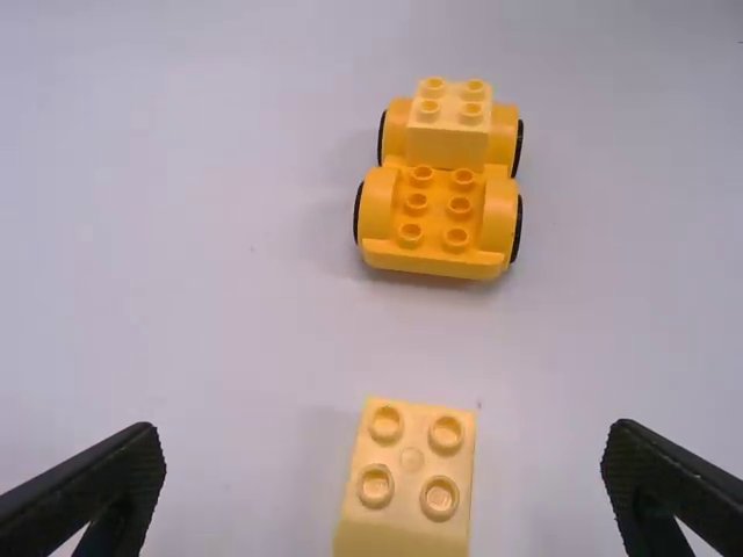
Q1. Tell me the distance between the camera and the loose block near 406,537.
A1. From the lens, the loose block near 406,537 is about 10.8 cm away.

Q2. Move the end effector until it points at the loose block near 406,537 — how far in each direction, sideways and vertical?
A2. The end effector points straight at the loose block near 406,537 after shifting 0.6 cm right and 3.0 cm down.

